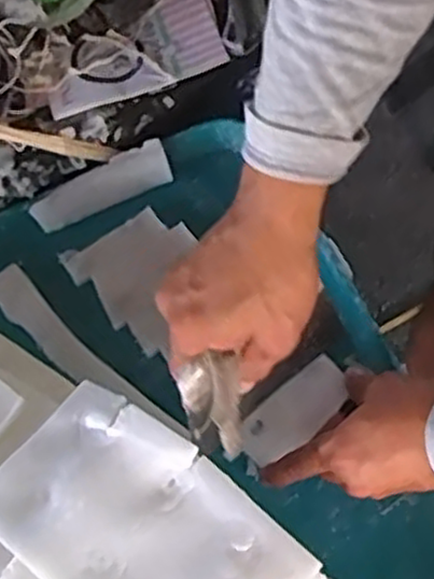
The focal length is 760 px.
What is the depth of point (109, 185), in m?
0.616
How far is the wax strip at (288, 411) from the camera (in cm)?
55.1
